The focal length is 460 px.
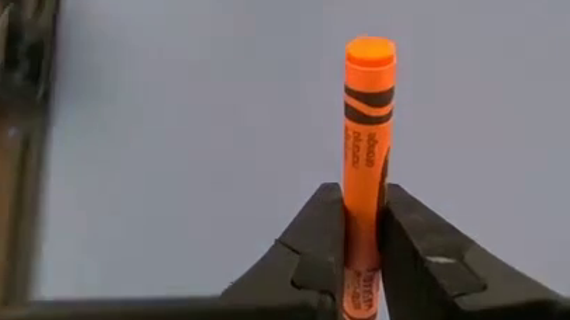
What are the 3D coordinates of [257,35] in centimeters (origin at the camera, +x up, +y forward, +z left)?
(8.6, 31.2, 1.9)

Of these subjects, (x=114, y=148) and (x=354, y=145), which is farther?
(x=114, y=148)

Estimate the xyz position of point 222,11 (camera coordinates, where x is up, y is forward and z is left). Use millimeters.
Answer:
(103, 316, 43)

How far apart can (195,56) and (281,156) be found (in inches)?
3.55

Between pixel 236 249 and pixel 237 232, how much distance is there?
0.010 meters

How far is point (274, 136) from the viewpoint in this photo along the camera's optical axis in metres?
0.301

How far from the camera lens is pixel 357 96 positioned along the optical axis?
0.260 ft

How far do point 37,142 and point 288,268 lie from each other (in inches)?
11.44

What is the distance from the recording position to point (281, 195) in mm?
295

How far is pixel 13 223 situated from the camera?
0.300m

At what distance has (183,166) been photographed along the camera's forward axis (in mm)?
300

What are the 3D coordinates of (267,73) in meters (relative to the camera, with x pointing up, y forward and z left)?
(0.059, 0.307, 0.011)

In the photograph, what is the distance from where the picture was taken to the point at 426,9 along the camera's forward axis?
1.021 feet

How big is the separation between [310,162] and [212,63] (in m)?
0.094

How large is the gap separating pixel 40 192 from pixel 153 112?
0.282 feet

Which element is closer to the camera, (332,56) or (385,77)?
(385,77)

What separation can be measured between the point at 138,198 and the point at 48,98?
0.092m

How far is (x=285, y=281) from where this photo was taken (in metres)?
0.063

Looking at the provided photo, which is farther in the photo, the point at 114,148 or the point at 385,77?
the point at 114,148

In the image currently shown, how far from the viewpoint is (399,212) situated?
85 mm

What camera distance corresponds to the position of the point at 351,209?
90 mm
